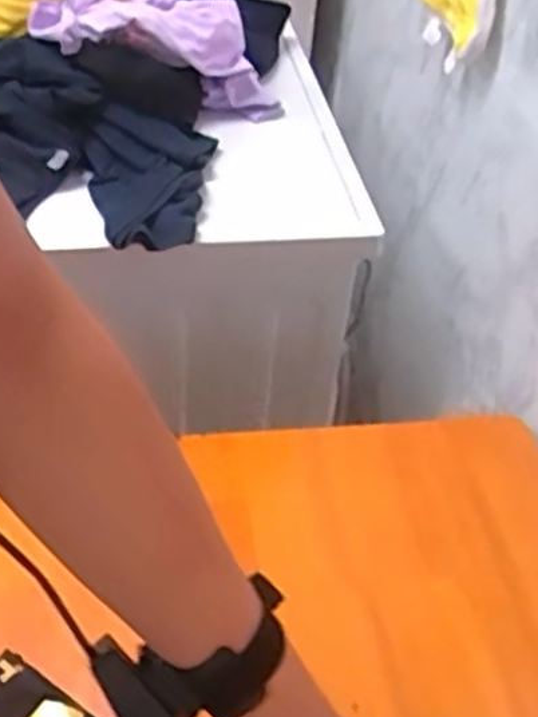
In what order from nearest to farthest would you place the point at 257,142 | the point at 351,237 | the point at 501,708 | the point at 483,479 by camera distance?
the point at 501,708 < the point at 483,479 < the point at 351,237 < the point at 257,142

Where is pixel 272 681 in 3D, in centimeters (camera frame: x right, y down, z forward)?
(0.1, 16.0, 44.8)

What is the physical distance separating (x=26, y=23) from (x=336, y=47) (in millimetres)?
572

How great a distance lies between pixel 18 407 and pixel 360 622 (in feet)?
1.299

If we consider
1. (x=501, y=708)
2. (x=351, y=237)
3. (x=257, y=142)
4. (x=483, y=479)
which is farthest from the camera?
(x=257, y=142)

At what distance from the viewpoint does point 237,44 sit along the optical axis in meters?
0.990

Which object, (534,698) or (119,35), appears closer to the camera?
(534,698)

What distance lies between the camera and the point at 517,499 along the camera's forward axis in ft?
2.463

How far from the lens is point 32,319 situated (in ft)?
1.210

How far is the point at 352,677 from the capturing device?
0.649 m

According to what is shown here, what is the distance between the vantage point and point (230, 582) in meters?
0.442

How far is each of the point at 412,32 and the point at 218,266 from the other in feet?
1.476

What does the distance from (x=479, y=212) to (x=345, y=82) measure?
436mm

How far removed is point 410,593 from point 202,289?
1.148ft

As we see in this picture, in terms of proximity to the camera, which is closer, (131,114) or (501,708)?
(501,708)

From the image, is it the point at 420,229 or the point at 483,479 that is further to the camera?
the point at 420,229

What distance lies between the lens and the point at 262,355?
35.15 inches

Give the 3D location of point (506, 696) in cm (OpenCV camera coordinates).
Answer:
(16.2, 23.2, 64.3)

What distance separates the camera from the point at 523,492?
758 millimetres

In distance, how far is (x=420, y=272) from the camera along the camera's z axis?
1110 millimetres

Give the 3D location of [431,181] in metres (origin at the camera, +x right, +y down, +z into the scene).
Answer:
(0.190, -0.211, 1.049)

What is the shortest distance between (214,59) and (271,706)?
0.746 metres

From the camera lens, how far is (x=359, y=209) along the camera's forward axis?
2.982ft
